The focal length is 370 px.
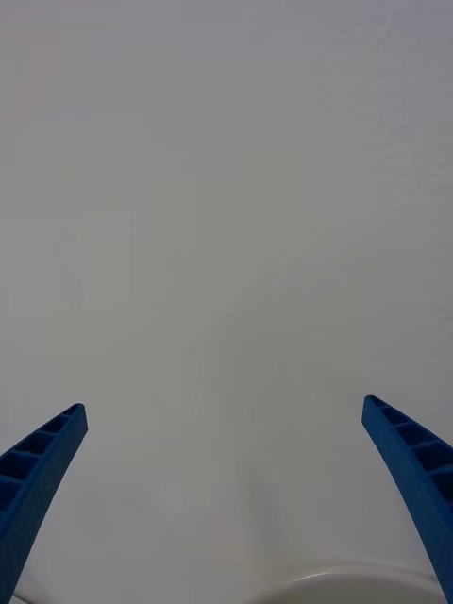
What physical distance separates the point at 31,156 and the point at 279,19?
7.62 inches

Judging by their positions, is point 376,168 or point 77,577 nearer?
point 376,168

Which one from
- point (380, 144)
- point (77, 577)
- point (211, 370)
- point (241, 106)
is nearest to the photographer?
point (380, 144)

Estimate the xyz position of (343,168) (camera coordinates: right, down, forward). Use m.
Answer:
(0.063, -0.071, 0.196)

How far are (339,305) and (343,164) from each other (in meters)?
0.075

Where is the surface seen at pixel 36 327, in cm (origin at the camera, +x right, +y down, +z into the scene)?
(-15.0, 1.9, 29.3)

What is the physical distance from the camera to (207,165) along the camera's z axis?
222 mm

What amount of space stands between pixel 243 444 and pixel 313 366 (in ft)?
0.239

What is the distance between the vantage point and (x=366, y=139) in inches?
7.47

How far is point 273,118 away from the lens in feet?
0.672

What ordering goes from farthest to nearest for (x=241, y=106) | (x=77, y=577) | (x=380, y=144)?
(x=77, y=577)
(x=241, y=106)
(x=380, y=144)

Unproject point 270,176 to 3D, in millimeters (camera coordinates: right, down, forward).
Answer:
(26, -72, 210)

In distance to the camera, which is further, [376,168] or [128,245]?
[128,245]

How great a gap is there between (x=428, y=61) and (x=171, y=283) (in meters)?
0.181

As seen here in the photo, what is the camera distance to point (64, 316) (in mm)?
281

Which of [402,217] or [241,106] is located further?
[241,106]

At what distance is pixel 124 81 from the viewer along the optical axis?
239mm

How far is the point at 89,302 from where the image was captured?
0.271m

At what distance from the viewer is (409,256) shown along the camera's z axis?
0.189 metres

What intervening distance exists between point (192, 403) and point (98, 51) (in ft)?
0.801

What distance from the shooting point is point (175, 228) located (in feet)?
0.774

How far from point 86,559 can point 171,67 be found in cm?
40.3

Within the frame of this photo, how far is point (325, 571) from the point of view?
0.226 metres
